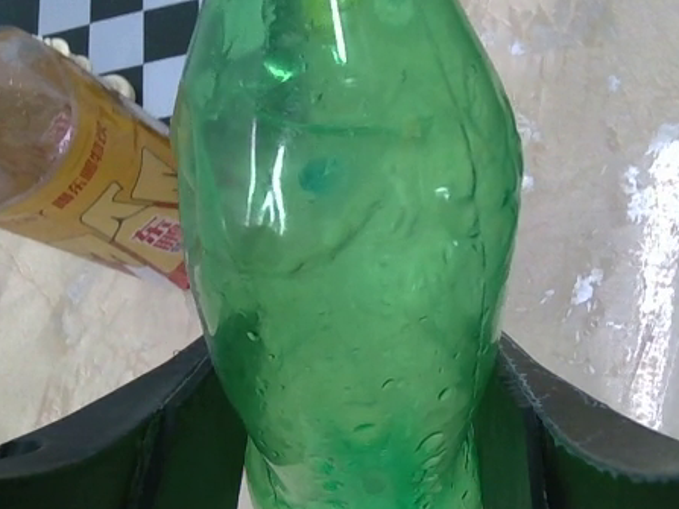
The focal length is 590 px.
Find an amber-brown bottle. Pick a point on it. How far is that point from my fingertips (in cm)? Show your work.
Where the fingertips would meet: at (361, 330), depth ~ 14.8 cm
Amber-brown bottle: at (17, 137), depth ~ 18.1 cm
Ahead = object depth - fingertip depth = 18.1 - 14.8 = 3.3 cm
Right of the fingertips ~ -10.8 cm
Down from the fingertips ~ -5.4 cm
Straight-line distance = sqrt(ahead**2 + right**2 + down**2) = sqrt(3.3**2 + (-10.8)**2 + (-5.4)**2) = 12.5 cm
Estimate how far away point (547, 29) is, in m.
0.318
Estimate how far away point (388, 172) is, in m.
0.076
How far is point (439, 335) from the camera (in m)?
0.088
